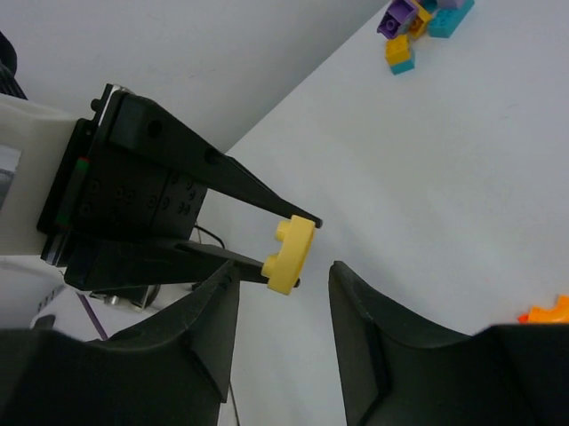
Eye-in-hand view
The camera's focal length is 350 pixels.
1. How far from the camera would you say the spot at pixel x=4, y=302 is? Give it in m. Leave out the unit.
0.955
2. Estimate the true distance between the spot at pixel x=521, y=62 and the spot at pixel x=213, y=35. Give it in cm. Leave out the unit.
50.3
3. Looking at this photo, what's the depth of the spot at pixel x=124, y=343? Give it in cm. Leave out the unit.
6.7
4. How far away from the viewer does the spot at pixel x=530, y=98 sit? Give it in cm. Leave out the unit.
38.7
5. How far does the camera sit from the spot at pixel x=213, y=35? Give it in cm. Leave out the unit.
64.7
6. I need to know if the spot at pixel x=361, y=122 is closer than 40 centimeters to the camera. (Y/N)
N
